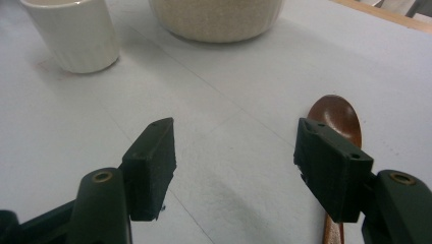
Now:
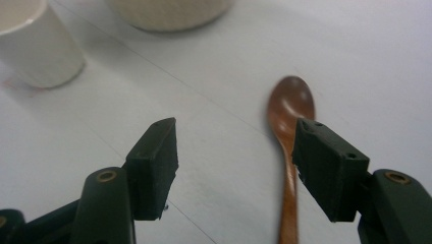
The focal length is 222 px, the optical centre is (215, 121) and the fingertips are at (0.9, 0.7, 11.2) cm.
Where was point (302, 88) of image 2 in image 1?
[345, 109]
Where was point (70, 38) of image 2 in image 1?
[112, 30]
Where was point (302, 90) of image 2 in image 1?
[345, 111]
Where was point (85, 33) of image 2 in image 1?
[125, 34]
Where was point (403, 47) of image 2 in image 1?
out of view
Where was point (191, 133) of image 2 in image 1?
[218, 139]
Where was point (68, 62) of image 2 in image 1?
[104, 51]
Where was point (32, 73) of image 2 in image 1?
[67, 55]
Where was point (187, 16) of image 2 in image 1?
[229, 28]
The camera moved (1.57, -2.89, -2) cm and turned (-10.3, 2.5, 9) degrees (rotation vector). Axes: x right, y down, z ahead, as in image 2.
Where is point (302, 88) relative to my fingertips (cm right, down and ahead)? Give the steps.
In image 1: (345, 109)
Lens distortion: small
With the camera's turn undone = (345, 109) rotated by (10.3, -2.5, -9) degrees = (330, 49)
Disparity in y = 49 - 88 = -39 px
Pixels from centre = 49 - 121 = -72 px
Depth = (focal length * move down - pixels from centre * move ahead) / disparity = (222 * (-2.89) - (-72) * (-2)) / (-39) = (-641.58 - 144) / (-39) = -785.58 / (-39) = 20.1 cm
Right of the camera = (x - centre x) * depth / focal length = (302 - 215) * 20.1 / 222 = 7.9 cm
Down from the camera = (y - centre y) * depth / focal length = (88 - 121) * 20.1 / 222 = -3.0 cm
Offset = (right, down, depth) - fingertips = (7.9, -3.0, 20.1) - (0.9, 0.7, 11.2) = (7.0, -3.7, 8.9) cm
Between the fingers? no
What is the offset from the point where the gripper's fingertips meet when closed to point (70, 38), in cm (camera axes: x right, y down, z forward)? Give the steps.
In image 1: (112, 30)
Lens distortion: small
With the camera's turn undone = (112, 30) rotated by (10.3, -2.5, -9) degrees = (72, -3)
Disparity in y = -3 - 38 = -41 px
Pixels from centre = -3 - 121 = -124 px
Depth = (focal length * move down - pixels from centre * move ahead) / disparity = (222 * (-2.89) - (-124) * (-2)) / (-41) = (-641.58 - 248) / (-41) = -889.58 / (-41) = 21.7 cm
Right of the camera: about -14.3 cm
Down from the camera: about -8.3 cm
Offset = (right, down, depth) - fingertips = (-14.3, -8.3, 21.7) - (0.9, 0.7, 11.2) = (-15.2, -9.0, 10.5) cm
Between the fingers? no
